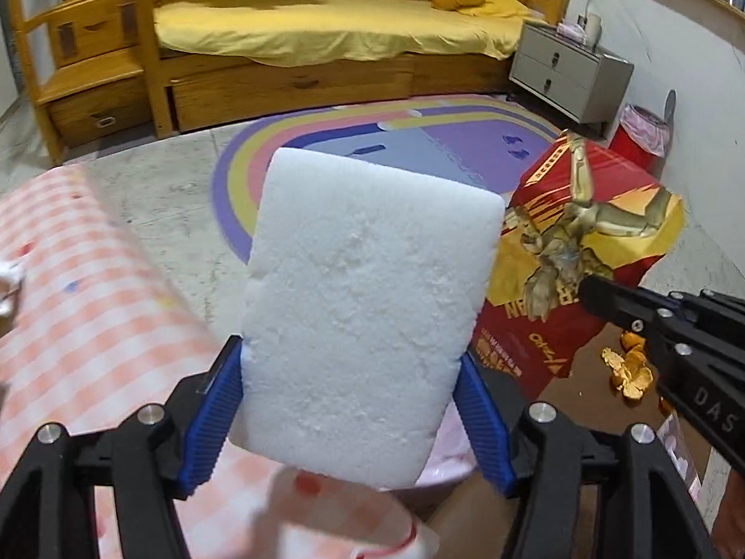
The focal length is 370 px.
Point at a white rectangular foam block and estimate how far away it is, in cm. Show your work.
Position in the image: (368, 320)
Edge pixels: (244, 296), (467, 345)
Span in pixels = √((467 - 244)² + (345 - 296)²) = 228 px
Physical span ≈ 6.5 cm
Distance from the camera = focal length · physical span / span in pixels = 370 · 6.5 / 228 = 10.5 cm
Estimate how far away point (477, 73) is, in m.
1.493
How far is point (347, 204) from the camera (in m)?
0.100
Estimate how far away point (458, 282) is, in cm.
9.7
